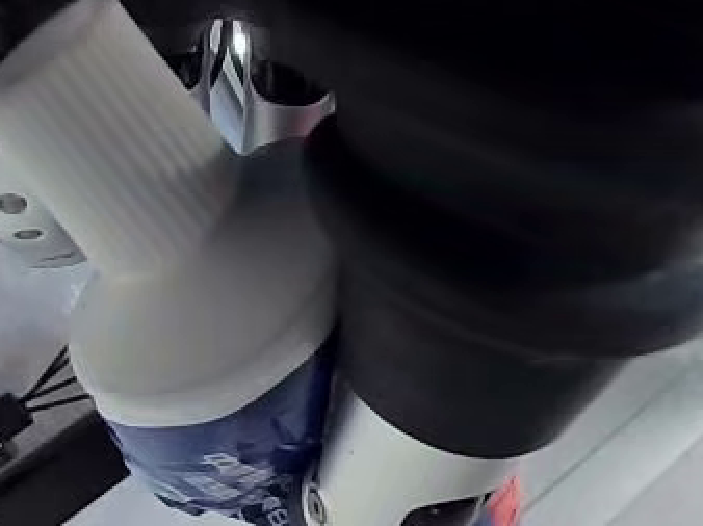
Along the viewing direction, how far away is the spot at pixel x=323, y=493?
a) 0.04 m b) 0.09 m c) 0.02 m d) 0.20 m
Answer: b) 0.09 m
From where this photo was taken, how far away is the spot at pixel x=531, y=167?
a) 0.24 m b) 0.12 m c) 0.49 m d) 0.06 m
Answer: d) 0.06 m
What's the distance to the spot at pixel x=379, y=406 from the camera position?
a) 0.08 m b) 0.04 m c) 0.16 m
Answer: a) 0.08 m
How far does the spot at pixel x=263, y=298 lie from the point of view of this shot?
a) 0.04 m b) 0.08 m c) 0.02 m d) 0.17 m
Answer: b) 0.08 m
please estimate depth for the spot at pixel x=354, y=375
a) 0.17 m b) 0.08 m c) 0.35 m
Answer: b) 0.08 m
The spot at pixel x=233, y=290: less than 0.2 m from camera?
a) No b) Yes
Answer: b) Yes
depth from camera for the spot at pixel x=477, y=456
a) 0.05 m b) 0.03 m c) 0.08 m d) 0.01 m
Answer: c) 0.08 m
